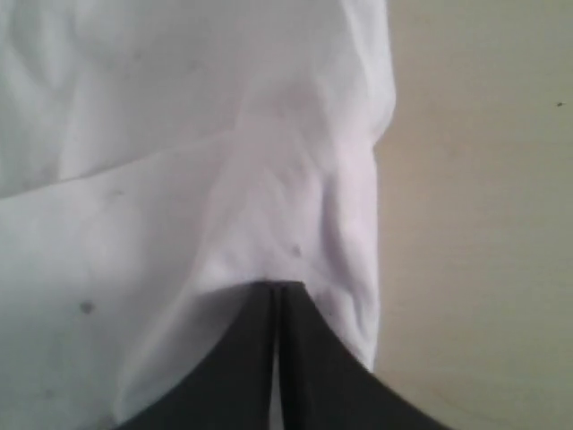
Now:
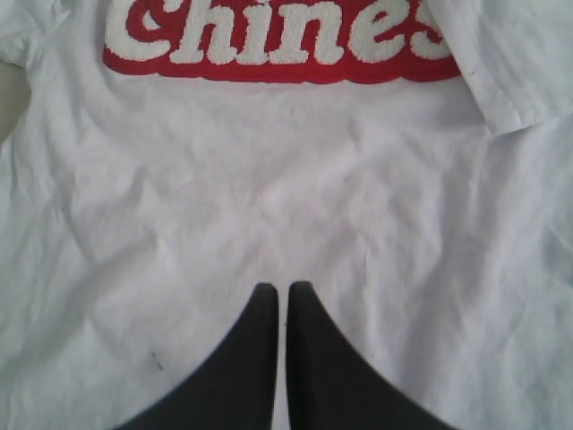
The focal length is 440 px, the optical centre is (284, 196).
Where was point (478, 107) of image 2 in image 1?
out of view
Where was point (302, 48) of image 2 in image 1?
out of view
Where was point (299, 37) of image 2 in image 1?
out of view
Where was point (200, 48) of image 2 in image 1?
out of view
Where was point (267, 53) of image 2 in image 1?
out of view
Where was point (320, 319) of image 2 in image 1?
on the gripper
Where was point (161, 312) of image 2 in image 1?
out of view
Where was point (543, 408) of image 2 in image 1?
out of view
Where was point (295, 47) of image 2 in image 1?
out of view
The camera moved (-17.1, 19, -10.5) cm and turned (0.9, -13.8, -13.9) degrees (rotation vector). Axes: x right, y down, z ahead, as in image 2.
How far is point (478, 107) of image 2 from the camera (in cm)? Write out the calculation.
Same point in image 1: out of view, so can't triangulate
Estimated depth ≈ 23.1 cm
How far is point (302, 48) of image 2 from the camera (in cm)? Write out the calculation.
Same point in image 1: out of view, so can't triangulate
Estimated depth ≈ 28.1 cm
